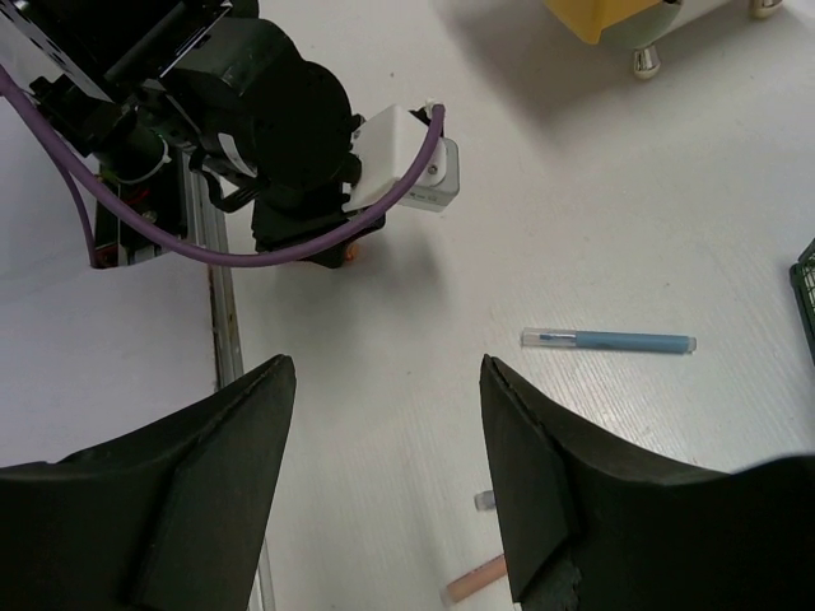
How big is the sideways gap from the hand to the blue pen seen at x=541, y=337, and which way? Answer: Right by 10.5 centimeters.
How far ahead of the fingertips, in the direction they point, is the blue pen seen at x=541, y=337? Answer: Approximately 14.0 centimeters.
